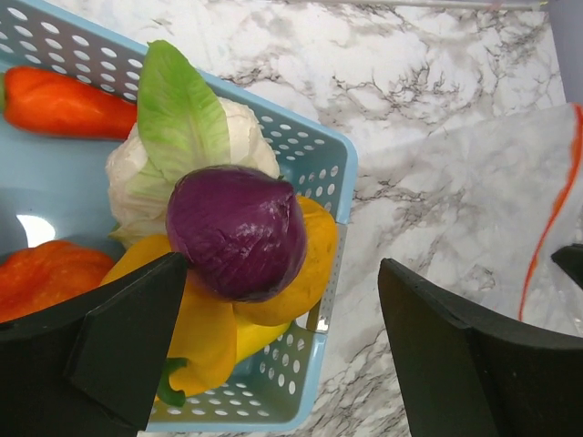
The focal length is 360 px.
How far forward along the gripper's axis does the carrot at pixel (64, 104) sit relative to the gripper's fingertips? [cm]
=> Approx. 11.7 cm.
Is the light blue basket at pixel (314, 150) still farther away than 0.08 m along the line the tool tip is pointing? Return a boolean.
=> true
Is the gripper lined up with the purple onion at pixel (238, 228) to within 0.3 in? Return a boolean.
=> false
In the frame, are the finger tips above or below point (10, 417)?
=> The finger tips appear above point (10, 417) in the frame.
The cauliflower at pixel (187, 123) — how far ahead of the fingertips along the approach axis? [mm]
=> 89 mm in the pointing direction.
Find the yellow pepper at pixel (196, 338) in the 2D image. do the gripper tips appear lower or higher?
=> The gripper tips are higher in the 2D image.
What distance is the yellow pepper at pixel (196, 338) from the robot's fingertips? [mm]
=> Looks like 54 mm.
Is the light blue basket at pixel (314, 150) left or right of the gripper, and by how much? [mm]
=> Best guess: 23 mm to the right.
